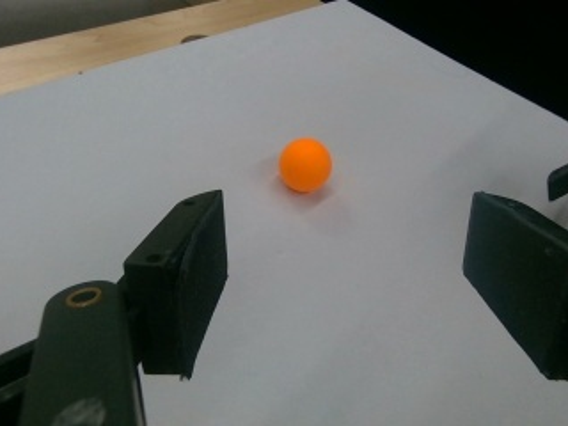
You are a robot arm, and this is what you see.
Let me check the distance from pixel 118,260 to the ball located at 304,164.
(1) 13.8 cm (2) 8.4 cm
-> (1)
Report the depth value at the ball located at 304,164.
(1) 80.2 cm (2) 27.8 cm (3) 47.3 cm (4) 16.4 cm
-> (2)
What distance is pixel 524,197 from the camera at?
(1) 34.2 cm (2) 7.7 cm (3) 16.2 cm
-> (1)
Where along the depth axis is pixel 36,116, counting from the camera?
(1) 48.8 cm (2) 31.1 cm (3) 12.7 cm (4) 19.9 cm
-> (2)
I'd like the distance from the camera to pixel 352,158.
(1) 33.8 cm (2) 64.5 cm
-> (1)
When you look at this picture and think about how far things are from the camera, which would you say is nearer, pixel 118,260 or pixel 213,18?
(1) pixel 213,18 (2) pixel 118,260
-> (2)
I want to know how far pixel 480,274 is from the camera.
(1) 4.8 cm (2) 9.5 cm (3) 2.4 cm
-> (2)
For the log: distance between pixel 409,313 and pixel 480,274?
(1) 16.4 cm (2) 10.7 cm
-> (1)
